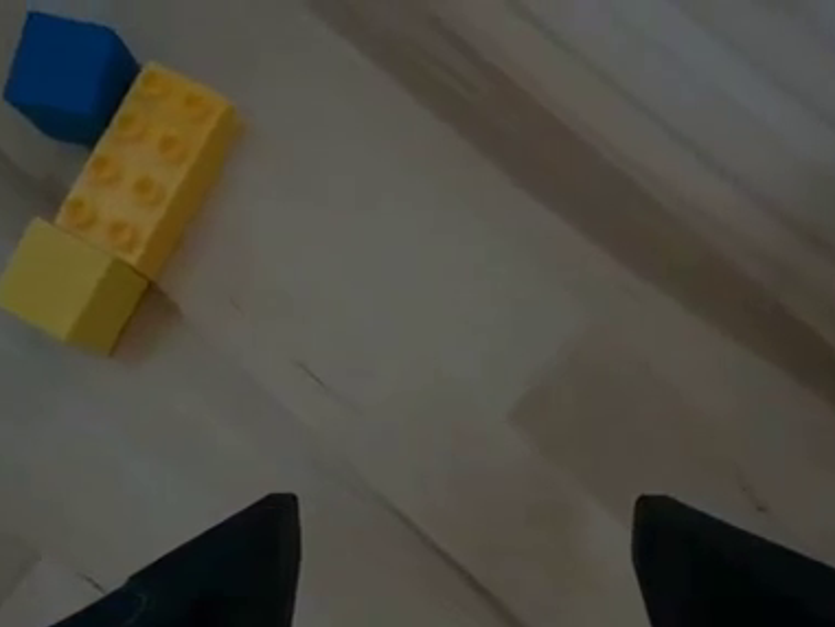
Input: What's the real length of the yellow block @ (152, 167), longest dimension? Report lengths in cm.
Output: Approximately 6.1 centimeters.
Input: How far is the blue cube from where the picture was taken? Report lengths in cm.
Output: Approximately 22.3 centimeters.
